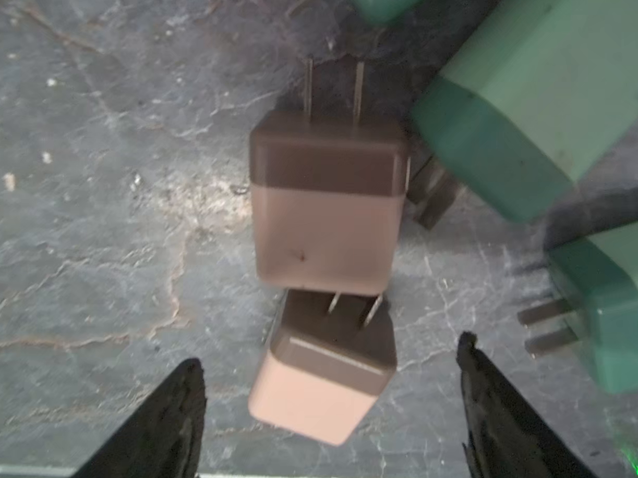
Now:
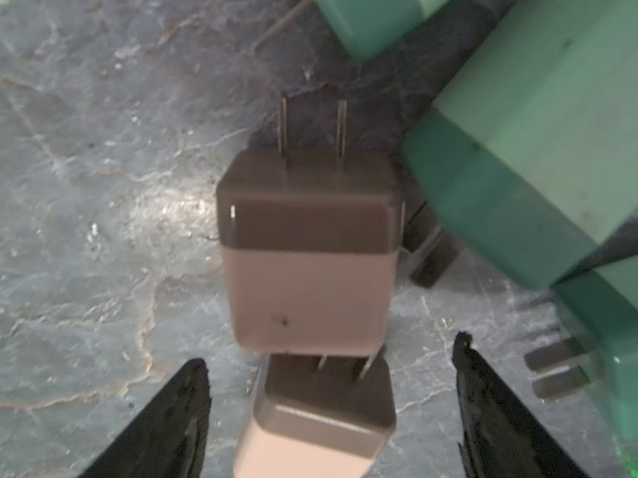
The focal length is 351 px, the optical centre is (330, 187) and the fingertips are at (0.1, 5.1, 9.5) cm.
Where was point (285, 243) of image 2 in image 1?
[306, 183]
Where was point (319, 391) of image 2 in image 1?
[329, 330]
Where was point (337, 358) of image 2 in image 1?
[348, 296]
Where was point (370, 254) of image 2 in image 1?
[379, 196]
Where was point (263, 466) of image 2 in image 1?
[277, 398]
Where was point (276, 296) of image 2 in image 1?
[297, 232]
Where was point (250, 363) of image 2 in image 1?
[266, 313]
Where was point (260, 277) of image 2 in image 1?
[284, 213]
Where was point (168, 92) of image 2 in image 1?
[210, 57]
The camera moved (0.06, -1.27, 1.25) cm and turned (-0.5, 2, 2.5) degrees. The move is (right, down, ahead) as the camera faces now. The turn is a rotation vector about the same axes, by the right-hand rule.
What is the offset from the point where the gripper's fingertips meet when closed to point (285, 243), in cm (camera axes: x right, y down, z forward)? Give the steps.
Same point in image 1: (306, 183)
Lens distortion: small
With the camera's turn undone = (306, 183) rotated by (0.5, -2, -2.5) degrees = (293, 181)
Shift in y = 181 - 243 = -62 px
Pixels from centre = 181 - 187 = -6 px
Depth = (focal length * move down - pixels from centre * move ahead) / shift = (351 * (-1.27) - (-6) * 1.25) / (-62) = (-445.77 - (-7.5)) / (-62) = -438.27 / (-62) = 7.1 cm
Right of the camera = (x - centre x) * depth / focal length = (285 - 330) * 7.1 / 351 = -0.9 cm
Down from the camera = (y - centre y) * depth / focal length = (243 - 187) * 7.1 / 351 = 1.1 cm
From the fingertips = (right, down, depth) - fingertips = (-0.9, 1.1, 7.1) - (0.1, 5.1, 9.5) = (-1.0, -4.0, -2.4) cm
Between the fingers? no
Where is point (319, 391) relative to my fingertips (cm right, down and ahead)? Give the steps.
Same point in image 1: (329, 330)
Lens distortion: small
With the camera's turn undone = (329, 330) rotated by (0.5, -2, -2.5) degrees = (323, 327)
Shift in y = 327 - 391 = -64 px
Pixels from centre = 327 - 187 = 140 px
Depth = (focal length * move down - pixels from centre * move ahead) / shift = (351 * (-1.27) - 140 * 1.25) / (-64) = (-445.77 - 175) / (-64) = -620.77 / (-64) = 9.7 cm
Right of the camera: about -0.3 cm
Down from the camera: about 5.3 cm
From the fingertips = (right, down, depth) - fingertips = (-0.3, 5.3, 9.7) - (0.1, 5.1, 9.5) = (-0.4, 0.2, 0.2) cm
Between the fingers? yes
